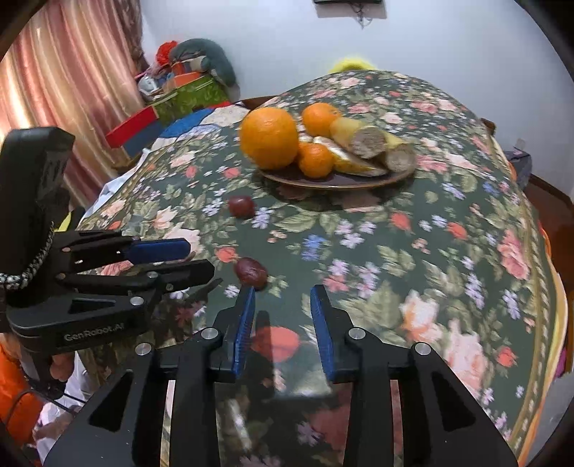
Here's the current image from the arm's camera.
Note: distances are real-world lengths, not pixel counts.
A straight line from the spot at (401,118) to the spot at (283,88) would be 1.312 metres long.
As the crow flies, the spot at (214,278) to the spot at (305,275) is 0.071 metres.
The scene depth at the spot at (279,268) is 0.168 metres.
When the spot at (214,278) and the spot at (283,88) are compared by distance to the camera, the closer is the spot at (214,278).
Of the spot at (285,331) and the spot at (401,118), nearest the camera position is the spot at (285,331).
